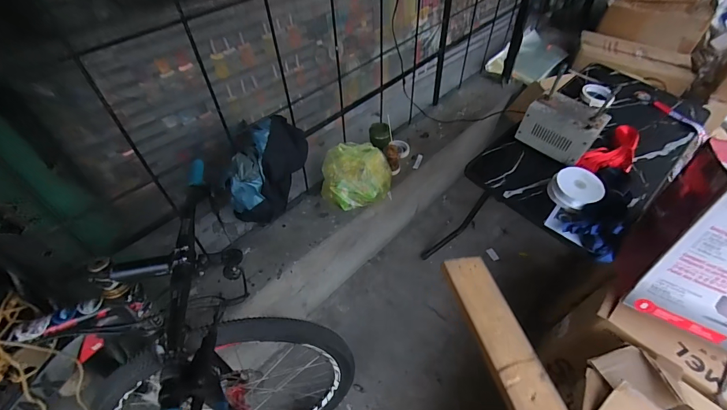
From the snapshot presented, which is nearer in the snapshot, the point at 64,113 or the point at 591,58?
the point at 64,113

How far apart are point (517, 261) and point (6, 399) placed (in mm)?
1713

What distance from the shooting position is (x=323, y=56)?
1321mm

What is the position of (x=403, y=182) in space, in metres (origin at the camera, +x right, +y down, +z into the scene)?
(0.155, -0.087, 1.370)

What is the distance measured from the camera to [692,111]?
109.6cm

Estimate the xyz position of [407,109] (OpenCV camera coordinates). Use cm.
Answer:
(19.3, -42.0, 155.7)

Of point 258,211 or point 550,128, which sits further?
point 258,211

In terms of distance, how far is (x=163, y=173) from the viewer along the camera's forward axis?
1094 mm

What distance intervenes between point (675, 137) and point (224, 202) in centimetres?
140.9

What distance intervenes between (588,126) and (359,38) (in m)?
0.890

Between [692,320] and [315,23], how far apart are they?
1318mm

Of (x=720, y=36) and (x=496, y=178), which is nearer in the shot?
(x=496, y=178)

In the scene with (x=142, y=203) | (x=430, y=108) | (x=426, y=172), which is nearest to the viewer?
(x=142, y=203)

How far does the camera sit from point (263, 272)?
3.644 ft

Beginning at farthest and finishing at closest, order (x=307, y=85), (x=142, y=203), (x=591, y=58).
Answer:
(x=591, y=58)
(x=307, y=85)
(x=142, y=203)

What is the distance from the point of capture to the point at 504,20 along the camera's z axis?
67.33 inches

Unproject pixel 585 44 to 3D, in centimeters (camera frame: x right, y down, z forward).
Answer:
(118.9, -85.8, 188.5)

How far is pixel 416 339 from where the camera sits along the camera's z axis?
1409mm

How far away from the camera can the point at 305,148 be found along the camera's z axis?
3.568ft

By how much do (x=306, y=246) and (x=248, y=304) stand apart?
25.5 cm

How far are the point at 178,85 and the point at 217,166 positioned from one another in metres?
0.270

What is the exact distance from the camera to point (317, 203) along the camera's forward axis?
128.8cm

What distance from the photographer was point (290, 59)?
1228 mm
